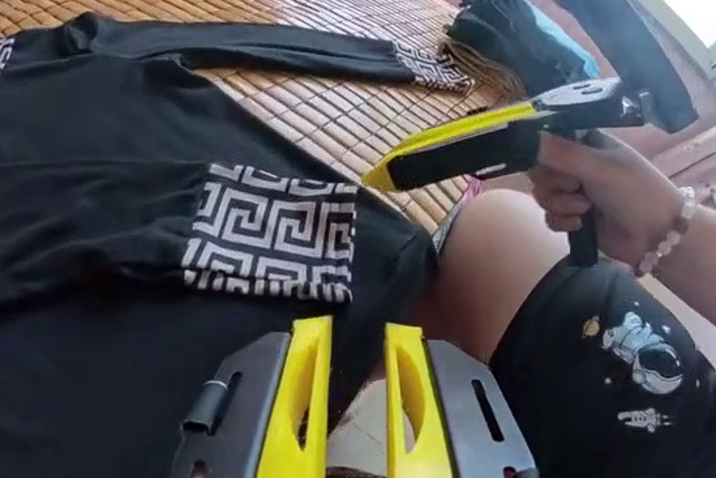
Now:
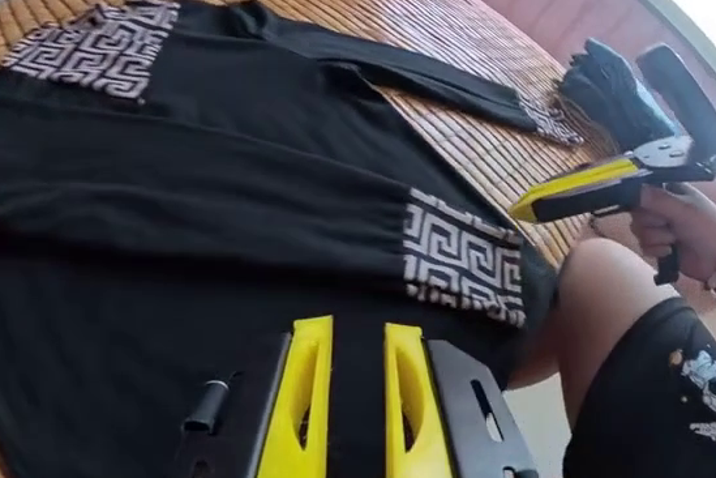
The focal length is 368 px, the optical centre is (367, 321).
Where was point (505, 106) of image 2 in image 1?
[375, 61]
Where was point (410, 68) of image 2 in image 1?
[255, 42]
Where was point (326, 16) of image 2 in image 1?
[172, 8]
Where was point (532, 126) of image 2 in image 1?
[409, 76]
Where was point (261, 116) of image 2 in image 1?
[68, 138]
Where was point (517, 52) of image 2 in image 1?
[406, 5]
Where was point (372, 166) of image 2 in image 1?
[184, 161]
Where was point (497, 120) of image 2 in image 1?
[363, 77]
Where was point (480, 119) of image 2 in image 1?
[340, 80]
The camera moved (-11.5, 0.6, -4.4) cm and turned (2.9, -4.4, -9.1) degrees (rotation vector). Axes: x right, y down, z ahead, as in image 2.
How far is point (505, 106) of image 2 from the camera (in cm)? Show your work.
Same point in image 1: (375, 61)
Lens distortion: too large to triangulate
Depth by eye: about 50.5 cm
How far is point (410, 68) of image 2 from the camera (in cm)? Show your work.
Same point in image 1: (255, 42)
Lens distortion: too large to triangulate
Depth by eye: about 43.8 cm
